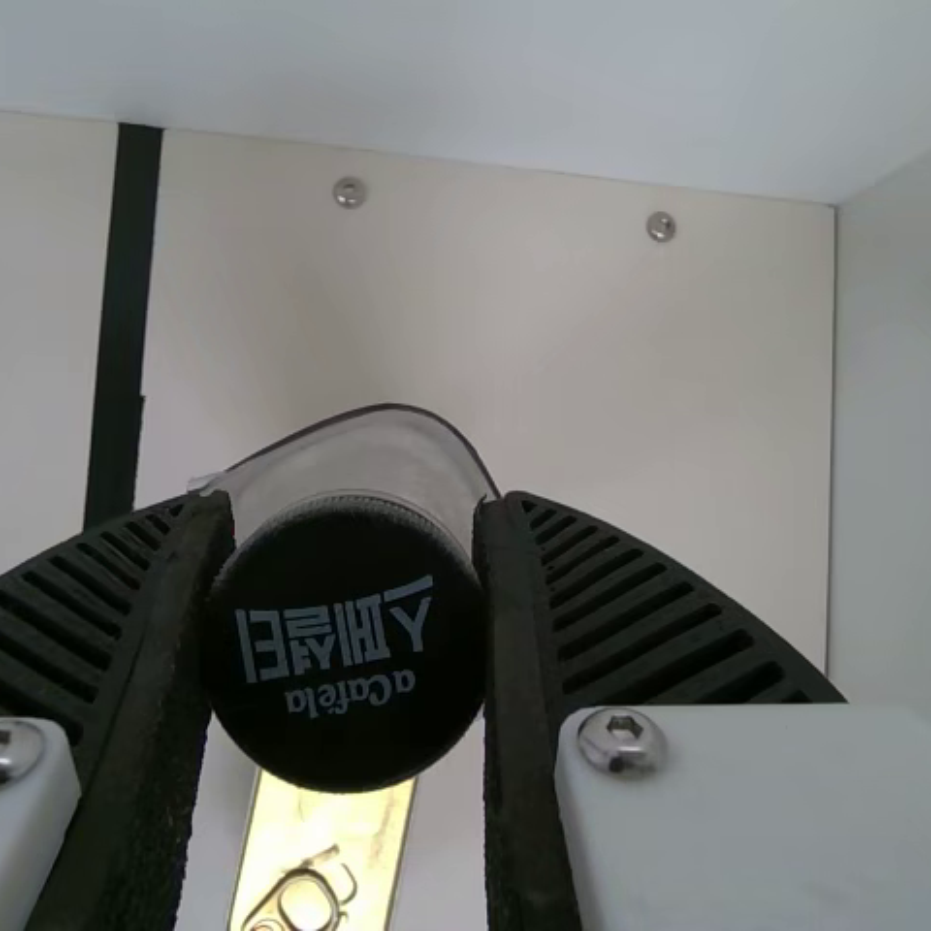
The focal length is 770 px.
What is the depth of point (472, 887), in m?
0.31
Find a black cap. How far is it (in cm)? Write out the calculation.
Pixel: (342, 625)
Edge pixels: (343, 495), (343, 790)
Apparent size = 790 - 495 = 295 px
Real size: about 3.8 cm
Depth = focal length * real size / apparent size = 770 * 3.8 / 295 = 9.9 cm
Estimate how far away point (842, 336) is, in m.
0.34
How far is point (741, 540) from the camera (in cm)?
33.4
